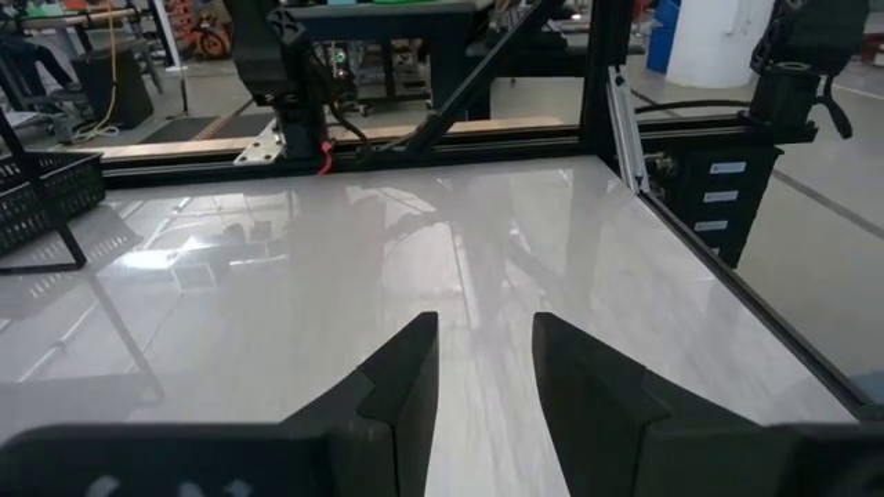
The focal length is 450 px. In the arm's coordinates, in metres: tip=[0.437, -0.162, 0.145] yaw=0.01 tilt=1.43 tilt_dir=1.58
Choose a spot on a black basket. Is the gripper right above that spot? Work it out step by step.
Black basket: at (40, 193)
Where the gripper would land: below the image
Error right in the image ≈ -0.344 m
Error up in the image ≈ 0.257 m
Image right, in the arm's axes = (cos(yaw), sin(yaw)) = (cos(0.01), sin(0.01)) = (1.000, 0.010)
Image up, in the arm's axes = (-sin(yaw), cos(yaw)) = (-0.010, 1.000)
Move = error right × image right + error up × image up = -0.344 × (1.000, 0.010) + 0.257 × (-0.010, 1.000) = (-0.347, 0.254) m
Goal = tip + move = (0.437, -0.162) + (-0.347, 0.254) = (0.090, 0.092) m
Length of the move = √((-0.347)² + 0.254²) = 0.430 m
Lined up (within 0.02 m)? 0.430 ≥ 0.02, so no
